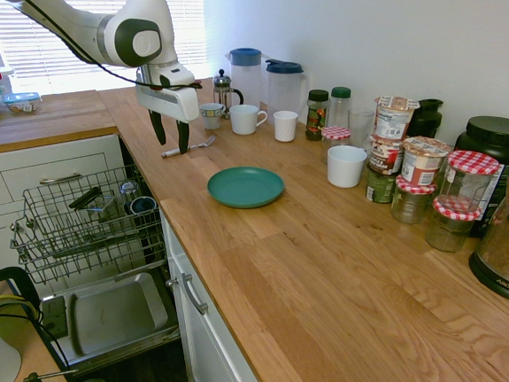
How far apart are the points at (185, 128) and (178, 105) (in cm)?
7.0
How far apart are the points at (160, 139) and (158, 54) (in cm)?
25.0
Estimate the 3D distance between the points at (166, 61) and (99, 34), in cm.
14.2
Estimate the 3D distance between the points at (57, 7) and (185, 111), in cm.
28.9
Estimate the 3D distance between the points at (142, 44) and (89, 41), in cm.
10.2
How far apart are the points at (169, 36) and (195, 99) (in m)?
0.14
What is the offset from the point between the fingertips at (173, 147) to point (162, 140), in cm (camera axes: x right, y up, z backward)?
-3.3, 2.1, -1.2
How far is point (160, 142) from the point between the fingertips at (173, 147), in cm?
4.3
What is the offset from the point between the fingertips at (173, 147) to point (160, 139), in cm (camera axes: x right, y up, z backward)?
-3.7, 2.2, -0.7
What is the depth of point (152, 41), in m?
0.67
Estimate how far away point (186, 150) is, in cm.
86.9
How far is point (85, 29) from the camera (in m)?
0.66
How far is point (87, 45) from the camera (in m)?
0.67
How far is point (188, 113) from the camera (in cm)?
76.4
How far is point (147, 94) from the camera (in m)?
0.83
